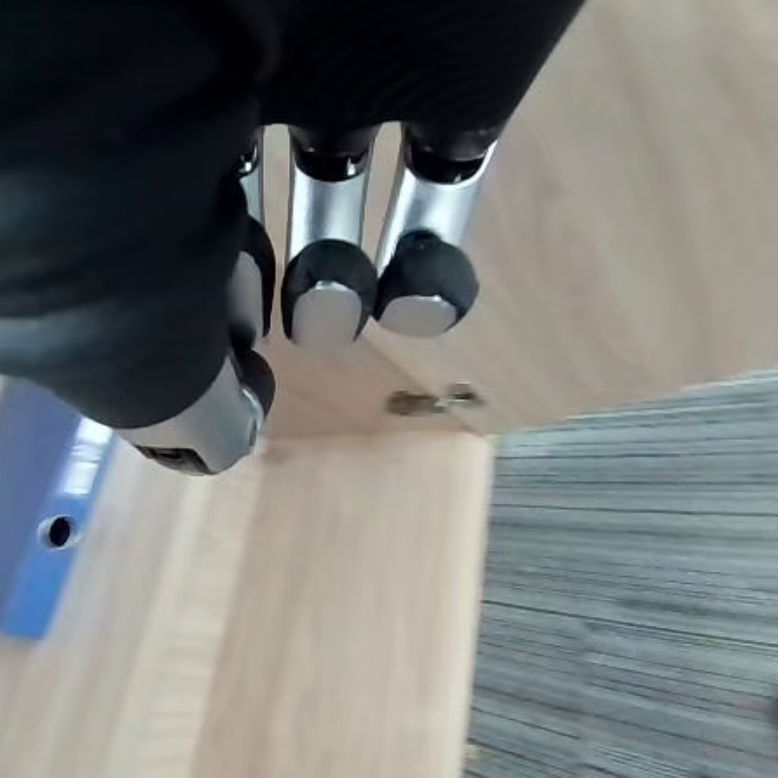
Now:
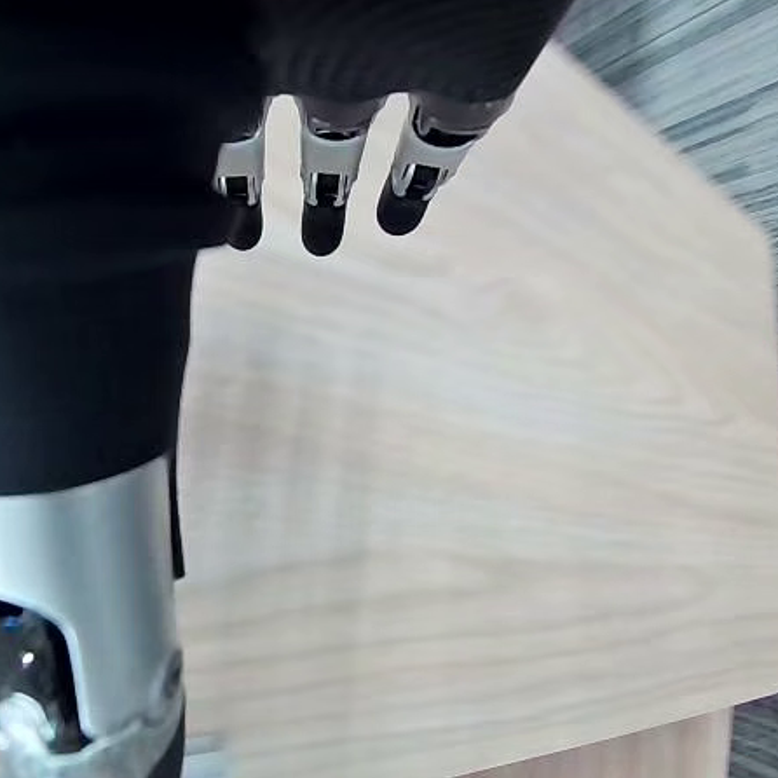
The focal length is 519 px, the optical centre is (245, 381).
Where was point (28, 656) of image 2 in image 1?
moved
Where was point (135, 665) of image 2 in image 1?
moved
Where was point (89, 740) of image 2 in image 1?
moved
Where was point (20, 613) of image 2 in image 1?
moved
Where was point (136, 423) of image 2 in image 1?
on the gripper
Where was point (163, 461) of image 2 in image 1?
on the gripper
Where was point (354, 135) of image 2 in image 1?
on the gripper
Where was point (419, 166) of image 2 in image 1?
on the gripper
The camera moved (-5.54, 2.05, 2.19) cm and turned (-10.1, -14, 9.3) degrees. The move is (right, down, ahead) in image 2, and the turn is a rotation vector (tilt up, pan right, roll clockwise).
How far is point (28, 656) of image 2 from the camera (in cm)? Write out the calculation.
In image 1: it moved, so can't triangulate
Depth ≈ 5.6 cm
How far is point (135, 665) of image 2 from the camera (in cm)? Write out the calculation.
In image 1: it moved, so can't triangulate
Depth ≈ 6.1 cm
